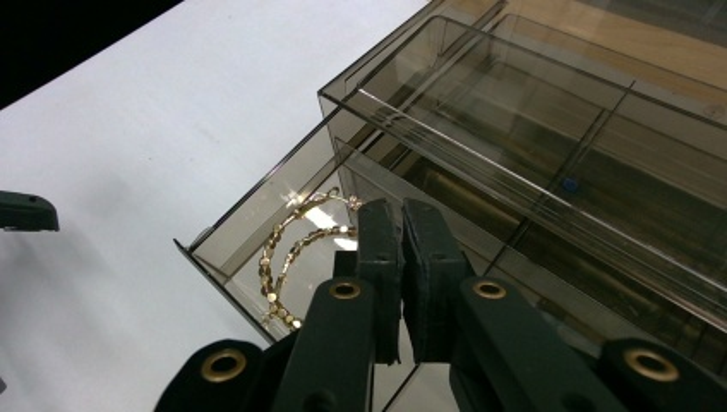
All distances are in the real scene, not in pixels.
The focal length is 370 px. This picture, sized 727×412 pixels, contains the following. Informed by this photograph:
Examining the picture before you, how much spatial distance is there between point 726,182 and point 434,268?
0.175 metres

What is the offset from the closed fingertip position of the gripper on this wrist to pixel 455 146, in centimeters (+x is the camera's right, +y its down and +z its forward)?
(2.0, -2.7, 0.2)

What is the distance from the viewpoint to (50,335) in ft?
0.673

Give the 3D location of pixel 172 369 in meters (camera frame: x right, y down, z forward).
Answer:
(-0.097, 0.083, 0.189)

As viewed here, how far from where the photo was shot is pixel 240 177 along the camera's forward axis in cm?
24.8

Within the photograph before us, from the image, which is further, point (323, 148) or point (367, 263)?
point (323, 148)

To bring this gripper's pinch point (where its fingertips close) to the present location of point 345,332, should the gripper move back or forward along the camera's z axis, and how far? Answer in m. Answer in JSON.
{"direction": "back", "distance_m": 0.051}

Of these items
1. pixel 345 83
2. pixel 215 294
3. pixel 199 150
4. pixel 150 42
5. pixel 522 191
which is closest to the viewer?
pixel 522 191

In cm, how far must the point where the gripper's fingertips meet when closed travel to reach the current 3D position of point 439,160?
2.7

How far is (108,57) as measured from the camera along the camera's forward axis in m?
0.333

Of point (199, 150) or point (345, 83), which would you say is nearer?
point (345, 83)

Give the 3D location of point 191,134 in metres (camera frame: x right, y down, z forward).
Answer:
(-0.126, -0.053, 0.273)

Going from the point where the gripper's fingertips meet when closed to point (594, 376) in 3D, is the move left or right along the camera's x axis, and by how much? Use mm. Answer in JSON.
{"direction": "right", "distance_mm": 23}

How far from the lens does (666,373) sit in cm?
5.4

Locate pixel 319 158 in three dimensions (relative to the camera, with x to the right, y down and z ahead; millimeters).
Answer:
(-16, -18, 142)

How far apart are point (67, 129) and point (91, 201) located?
0.083 meters

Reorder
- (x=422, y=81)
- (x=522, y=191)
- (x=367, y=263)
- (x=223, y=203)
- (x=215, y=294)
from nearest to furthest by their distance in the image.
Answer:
(x=367, y=263), (x=522, y=191), (x=422, y=81), (x=215, y=294), (x=223, y=203)

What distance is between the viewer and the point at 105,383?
0.189m

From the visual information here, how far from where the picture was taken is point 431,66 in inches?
6.58

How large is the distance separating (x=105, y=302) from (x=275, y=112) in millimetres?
163

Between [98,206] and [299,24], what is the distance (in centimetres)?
21.6

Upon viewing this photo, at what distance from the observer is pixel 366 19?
0.321 metres

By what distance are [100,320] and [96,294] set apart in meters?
0.017

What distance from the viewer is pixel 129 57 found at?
1.081 feet

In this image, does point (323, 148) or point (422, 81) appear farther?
point (422, 81)

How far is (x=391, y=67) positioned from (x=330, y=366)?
11.9 cm

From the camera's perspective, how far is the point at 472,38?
0.170m
